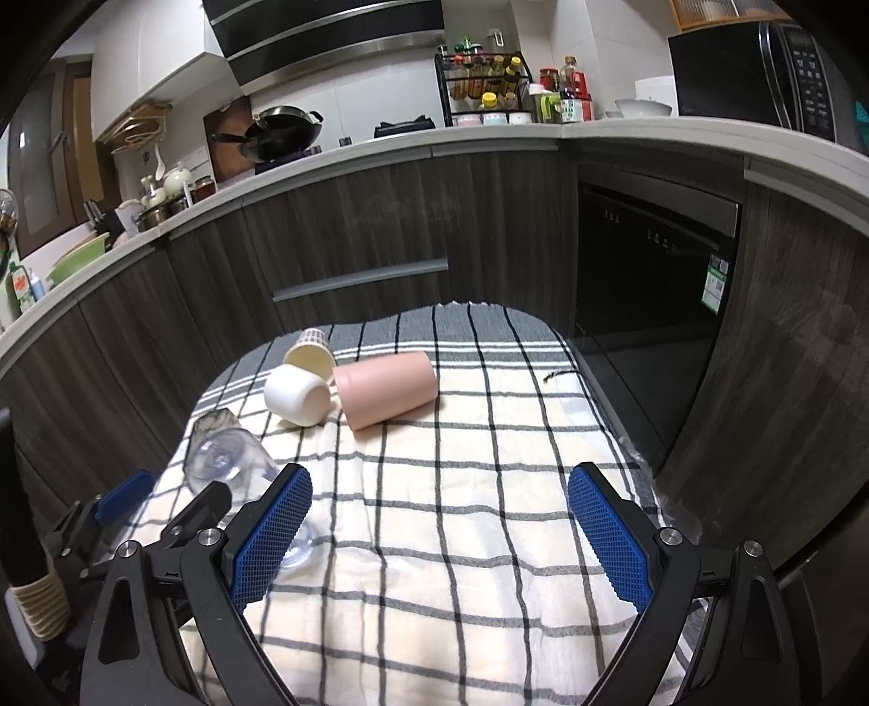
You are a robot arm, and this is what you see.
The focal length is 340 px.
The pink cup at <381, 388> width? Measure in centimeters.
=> 6.5
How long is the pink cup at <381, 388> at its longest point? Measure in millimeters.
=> 103
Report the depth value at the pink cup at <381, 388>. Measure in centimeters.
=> 33.9
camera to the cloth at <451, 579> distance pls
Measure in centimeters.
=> 21.9
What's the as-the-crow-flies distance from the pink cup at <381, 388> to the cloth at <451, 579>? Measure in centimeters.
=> 19.7
